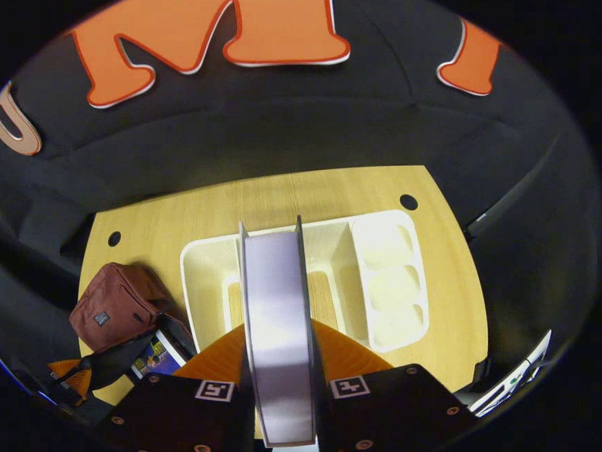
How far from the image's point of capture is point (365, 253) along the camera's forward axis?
0.303 metres

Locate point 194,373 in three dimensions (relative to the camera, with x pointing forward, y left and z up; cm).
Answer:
(6.8, 4.4, -7.3)

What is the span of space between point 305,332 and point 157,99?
0.356 metres

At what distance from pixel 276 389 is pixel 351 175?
1.889 feet

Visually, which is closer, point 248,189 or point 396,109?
point 396,109

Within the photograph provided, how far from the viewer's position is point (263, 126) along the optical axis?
33.6cm

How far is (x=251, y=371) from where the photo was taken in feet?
0.256

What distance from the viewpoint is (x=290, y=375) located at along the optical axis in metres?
0.082

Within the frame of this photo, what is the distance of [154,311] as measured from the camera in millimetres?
316

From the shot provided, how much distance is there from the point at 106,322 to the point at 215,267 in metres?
0.313

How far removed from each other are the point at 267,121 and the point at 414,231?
30.3cm

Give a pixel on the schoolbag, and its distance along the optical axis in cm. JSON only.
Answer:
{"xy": [114, 309], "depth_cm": 31.1}

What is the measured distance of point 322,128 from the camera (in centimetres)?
36.5

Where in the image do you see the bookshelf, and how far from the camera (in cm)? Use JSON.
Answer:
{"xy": [388, 274], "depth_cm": 29.7}

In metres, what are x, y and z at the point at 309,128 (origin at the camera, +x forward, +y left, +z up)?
(0.359, -0.020, 0.195)

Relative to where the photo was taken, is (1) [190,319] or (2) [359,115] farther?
(2) [359,115]

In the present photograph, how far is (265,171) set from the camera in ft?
1.648

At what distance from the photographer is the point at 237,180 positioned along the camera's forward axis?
0.571 m

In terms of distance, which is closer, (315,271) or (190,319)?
(190,319)
